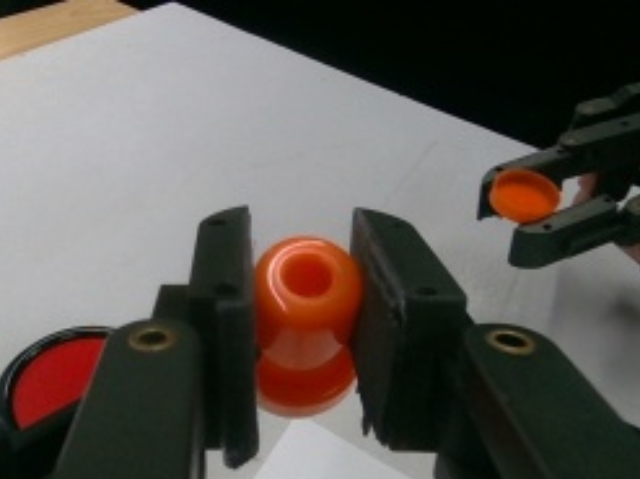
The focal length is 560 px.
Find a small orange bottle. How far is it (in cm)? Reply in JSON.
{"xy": [307, 324], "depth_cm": 8.9}
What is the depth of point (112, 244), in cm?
29.4
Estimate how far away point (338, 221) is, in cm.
34.5
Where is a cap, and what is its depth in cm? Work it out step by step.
Pixel: (522, 195)
Endpoints: (490, 185), (554, 207)
Span in pixels = √((554 - 490)² + (207 - 185)²) = 68 px
Actual span ≈ 2.7 cm
Distance = focal length × actual span / span in pixels = 560 × 2.7 / 68 = 22.2 cm
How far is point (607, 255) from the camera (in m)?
0.374
